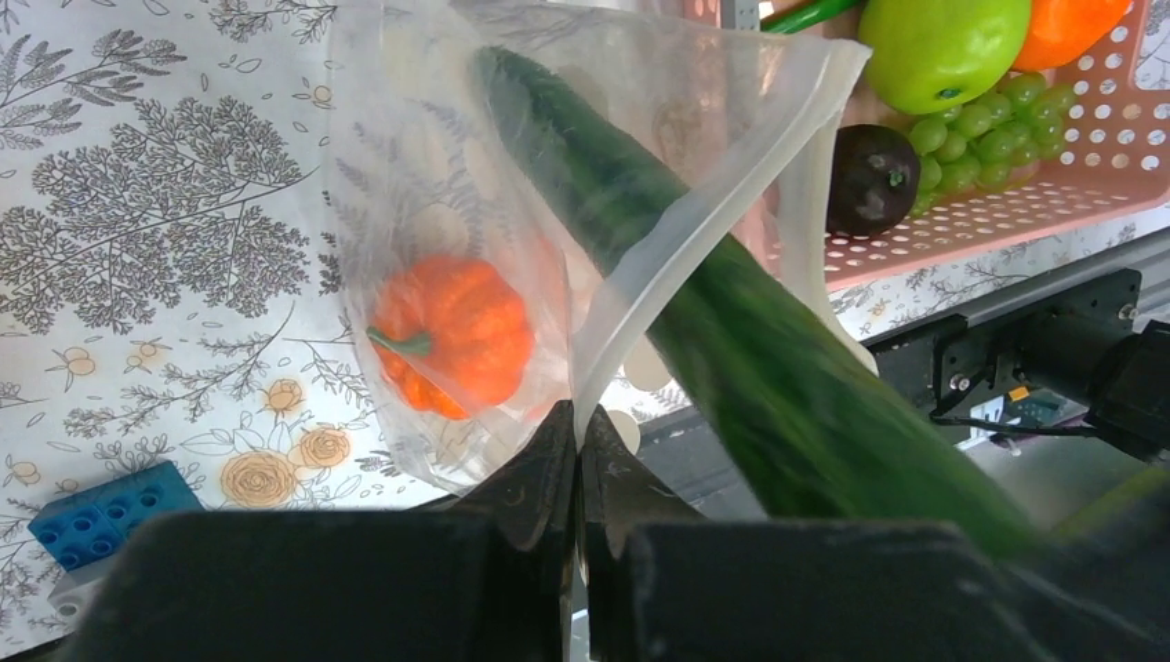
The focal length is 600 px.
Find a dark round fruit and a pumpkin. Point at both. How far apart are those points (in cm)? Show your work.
Dark round fruit: pixel (875, 159), depth ≈ 31.9 cm
Pumpkin: pixel (453, 330), depth ≈ 30.2 cm
Offset in the image plane ≈ 24.2 cm
Depth offset = 31.9 - 30.2 = 1.7 cm
Total distance = sqrt(offset in the image plane^2 + depth offset^2) = sqrt(24.2^2 + 1.7^2) = 24.3 cm
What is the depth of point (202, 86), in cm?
26.7
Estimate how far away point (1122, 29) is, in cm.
35.4
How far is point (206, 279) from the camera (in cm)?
29.6
